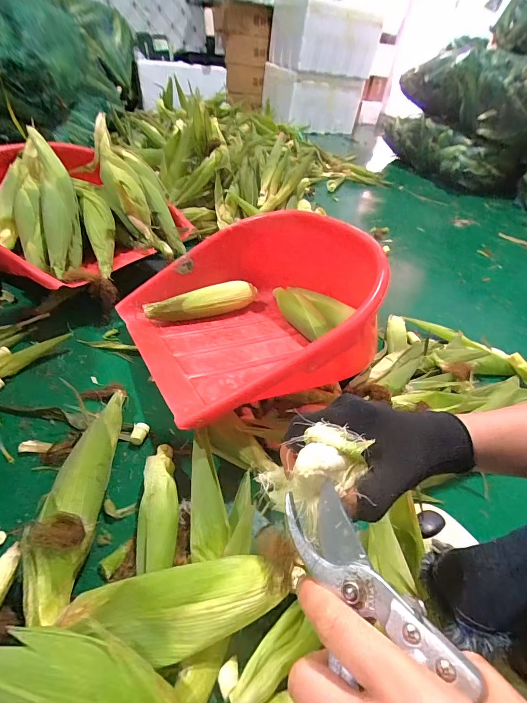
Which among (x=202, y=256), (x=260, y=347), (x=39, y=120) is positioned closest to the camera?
(x=260, y=347)

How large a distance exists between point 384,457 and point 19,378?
66.5 cm

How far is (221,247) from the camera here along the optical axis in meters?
0.820

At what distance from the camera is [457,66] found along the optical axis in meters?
1.749

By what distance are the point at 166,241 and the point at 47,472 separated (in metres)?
0.590

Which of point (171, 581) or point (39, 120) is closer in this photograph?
point (171, 581)

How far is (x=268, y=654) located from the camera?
36.8 cm

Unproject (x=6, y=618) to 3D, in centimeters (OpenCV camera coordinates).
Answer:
(-27.3, 28.3, 37.5)

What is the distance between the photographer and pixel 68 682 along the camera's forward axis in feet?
0.983

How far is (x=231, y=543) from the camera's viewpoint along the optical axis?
0.434m

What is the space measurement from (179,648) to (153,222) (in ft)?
2.745

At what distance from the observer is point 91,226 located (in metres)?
0.811

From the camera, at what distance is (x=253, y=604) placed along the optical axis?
14.47 inches

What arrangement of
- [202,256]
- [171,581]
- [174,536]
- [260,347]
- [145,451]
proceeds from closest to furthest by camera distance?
[171,581] → [174,536] → [145,451] → [260,347] → [202,256]

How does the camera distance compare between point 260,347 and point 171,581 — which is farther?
point 260,347

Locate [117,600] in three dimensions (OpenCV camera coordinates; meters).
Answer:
(-0.150, 0.256, 0.362)

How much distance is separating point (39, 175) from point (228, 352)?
0.651 meters

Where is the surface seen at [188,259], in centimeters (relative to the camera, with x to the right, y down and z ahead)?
(-17.1, -20.8, 80.3)

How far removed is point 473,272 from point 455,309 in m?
0.314

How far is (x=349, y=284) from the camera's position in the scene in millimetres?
797

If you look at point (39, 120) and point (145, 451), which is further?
point (39, 120)

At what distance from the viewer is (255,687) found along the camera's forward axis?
1.151 feet

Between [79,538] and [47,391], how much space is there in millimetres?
321
